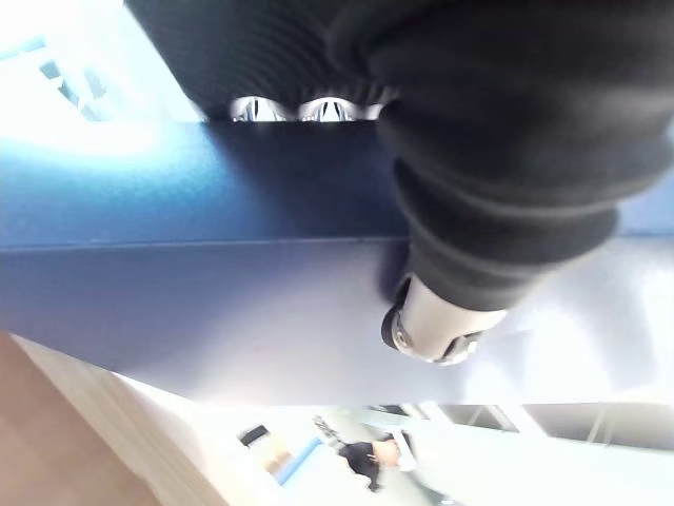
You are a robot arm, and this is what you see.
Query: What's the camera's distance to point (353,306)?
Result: About 110 millimeters from the camera.
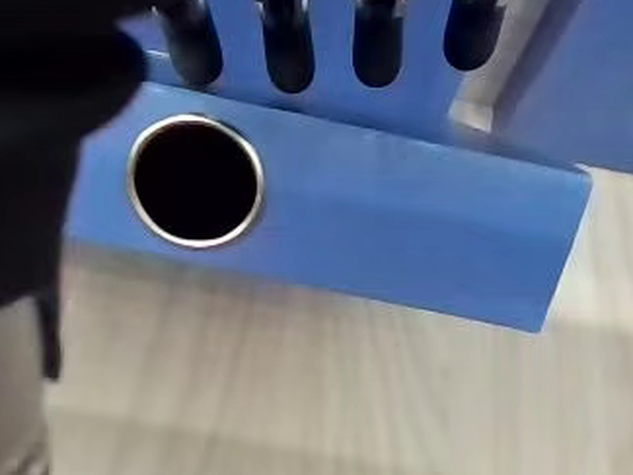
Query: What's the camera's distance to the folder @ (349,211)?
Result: About 194 millimeters from the camera.
